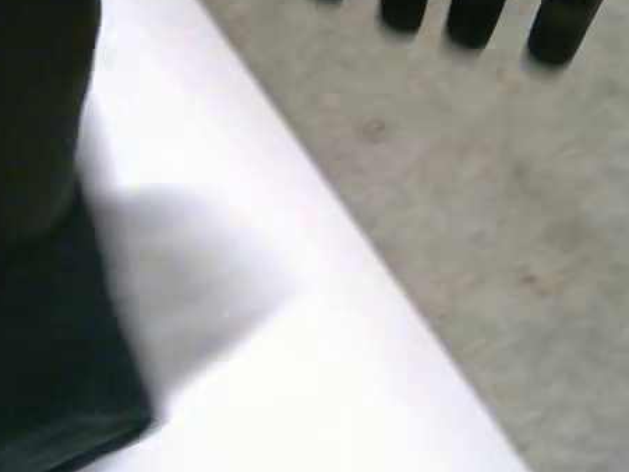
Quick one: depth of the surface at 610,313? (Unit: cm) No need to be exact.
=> 50cm
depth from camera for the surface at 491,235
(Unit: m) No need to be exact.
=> 0.52m
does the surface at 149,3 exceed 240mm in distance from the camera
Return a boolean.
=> true
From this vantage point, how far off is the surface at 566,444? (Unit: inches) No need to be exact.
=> 21in
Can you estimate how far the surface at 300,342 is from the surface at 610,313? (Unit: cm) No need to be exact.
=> 33cm
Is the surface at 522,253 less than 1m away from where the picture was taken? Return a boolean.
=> true
